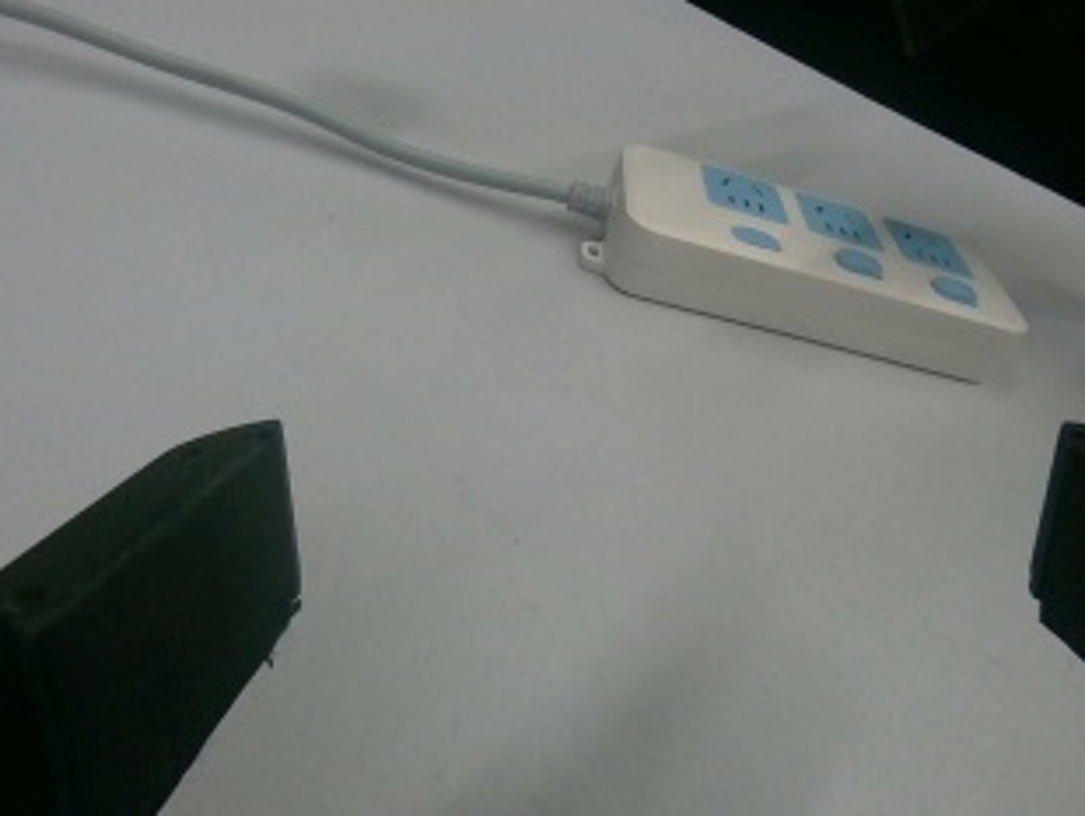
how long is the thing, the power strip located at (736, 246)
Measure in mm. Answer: It's 166 millimeters long.
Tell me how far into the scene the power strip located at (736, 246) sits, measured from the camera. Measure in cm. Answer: I'd estimate 27.1 centimeters.
